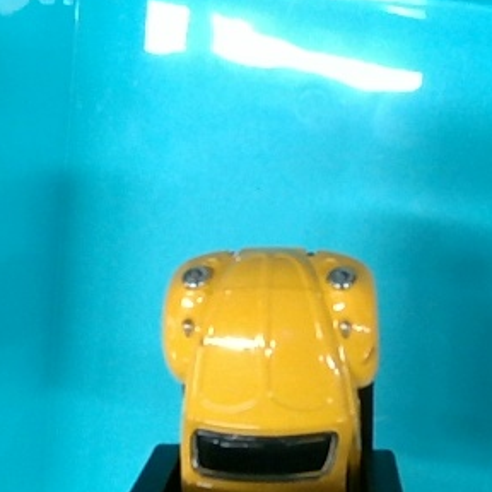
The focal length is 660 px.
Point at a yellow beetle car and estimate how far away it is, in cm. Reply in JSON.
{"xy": [269, 327], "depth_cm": 13.5}
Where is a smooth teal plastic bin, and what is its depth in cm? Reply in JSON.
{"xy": [147, 64], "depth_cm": 28.8}
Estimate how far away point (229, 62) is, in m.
0.28
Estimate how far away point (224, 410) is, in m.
0.13
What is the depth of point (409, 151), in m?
0.28
